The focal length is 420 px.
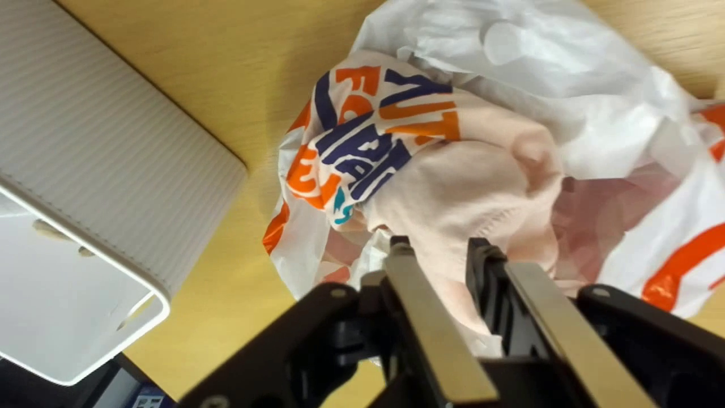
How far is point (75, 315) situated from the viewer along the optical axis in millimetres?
468

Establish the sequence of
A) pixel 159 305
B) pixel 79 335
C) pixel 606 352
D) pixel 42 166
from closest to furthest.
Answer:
pixel 606 352 → pixel 42 166 → pixel 159 305 → pixel 79 335

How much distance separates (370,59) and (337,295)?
170 millimetres

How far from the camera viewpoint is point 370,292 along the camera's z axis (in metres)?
0.13

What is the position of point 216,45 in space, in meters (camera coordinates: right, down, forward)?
(-0.118, -0.129, 0.332)

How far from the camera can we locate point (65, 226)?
0.847ft

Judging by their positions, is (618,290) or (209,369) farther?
(209,369)

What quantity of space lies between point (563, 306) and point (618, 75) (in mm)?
177

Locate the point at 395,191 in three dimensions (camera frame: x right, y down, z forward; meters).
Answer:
(0.016, -0.008, 0.216)

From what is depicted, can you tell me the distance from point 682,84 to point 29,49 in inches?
17.88

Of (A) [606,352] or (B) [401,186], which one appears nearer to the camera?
(A) [606,352]

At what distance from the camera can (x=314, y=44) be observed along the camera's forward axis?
0.31 metres

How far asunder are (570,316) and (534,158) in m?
0.12

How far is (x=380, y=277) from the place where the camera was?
5.34 inches

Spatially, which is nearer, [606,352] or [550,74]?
[606,352]

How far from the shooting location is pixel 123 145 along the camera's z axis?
314 millimetres

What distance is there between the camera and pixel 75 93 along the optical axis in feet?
1.01

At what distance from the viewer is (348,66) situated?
9.74 inches

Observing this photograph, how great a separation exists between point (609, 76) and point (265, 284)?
0.45 meters

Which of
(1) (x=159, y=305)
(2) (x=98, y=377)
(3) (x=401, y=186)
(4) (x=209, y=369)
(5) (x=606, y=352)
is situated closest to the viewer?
(5) (x=606, y=352)

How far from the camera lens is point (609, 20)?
260mm

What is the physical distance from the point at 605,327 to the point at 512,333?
1.01 inches

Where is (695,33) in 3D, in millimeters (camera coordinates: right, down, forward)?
(202, -106, 254)
